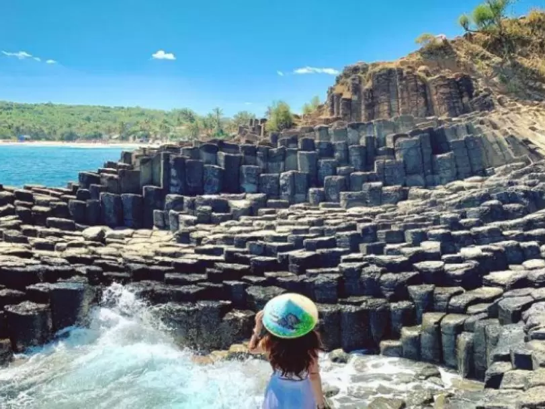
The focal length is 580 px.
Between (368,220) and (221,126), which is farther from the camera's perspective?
(221,126)

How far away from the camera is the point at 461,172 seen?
55.2ft

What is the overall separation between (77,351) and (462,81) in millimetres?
16110

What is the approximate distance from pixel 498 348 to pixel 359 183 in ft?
28.8

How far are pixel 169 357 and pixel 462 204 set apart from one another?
25.7 ft

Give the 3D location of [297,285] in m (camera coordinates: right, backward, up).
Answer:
(0.51, -11.96, -1.67)

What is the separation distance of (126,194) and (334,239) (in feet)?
23.6

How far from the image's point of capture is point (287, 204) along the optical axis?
16620 millimetres

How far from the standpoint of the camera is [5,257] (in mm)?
12552

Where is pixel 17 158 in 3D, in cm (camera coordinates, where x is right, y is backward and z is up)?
(-3406, -7784, 614)

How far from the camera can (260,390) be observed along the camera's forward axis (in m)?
9.63

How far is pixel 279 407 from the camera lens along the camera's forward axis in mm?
3668

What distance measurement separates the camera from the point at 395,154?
57.4ft

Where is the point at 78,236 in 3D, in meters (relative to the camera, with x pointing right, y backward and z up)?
(-4.99, -15.02, -0.82)

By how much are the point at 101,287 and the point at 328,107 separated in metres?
14.1

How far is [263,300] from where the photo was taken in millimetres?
11661

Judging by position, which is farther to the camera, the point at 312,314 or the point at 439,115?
the point at 439,115

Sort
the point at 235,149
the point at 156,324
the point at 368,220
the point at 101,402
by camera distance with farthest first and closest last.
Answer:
1. the point at 235,149
2. the point at 368,220
3. the point at 156,324
4. the point at 101,402

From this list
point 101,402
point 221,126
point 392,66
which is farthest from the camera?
point 221,126

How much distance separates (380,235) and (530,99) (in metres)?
11.2

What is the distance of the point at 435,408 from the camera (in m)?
8.42

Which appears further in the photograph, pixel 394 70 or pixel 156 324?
pixel 394 70

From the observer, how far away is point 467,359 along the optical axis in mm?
9548
